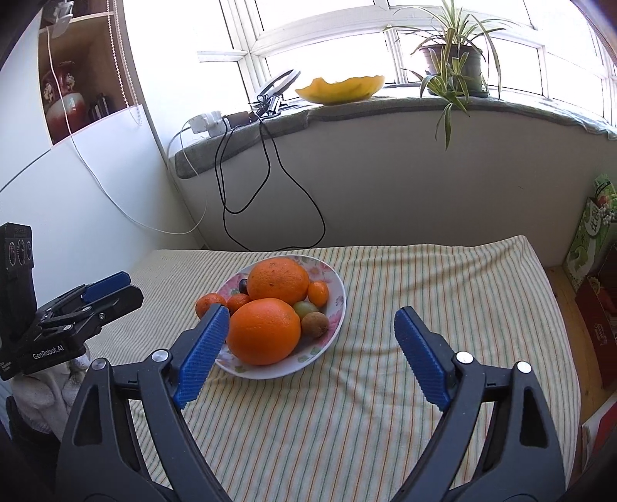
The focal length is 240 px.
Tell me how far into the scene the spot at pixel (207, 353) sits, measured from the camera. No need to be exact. About 84 millimeters
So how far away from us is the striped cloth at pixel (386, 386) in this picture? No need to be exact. About 183 millimeters
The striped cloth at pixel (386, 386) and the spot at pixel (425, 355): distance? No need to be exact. About 143 millimeters
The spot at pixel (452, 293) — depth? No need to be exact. About 239 millimeters
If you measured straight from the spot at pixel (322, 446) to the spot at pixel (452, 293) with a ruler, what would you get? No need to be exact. About 213 millimeters
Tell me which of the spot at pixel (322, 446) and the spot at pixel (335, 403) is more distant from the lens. The spot at pixel (335, 403)
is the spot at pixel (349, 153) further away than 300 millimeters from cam Yes
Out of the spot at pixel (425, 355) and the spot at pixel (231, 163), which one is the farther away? The spot at pixel (231, 163)
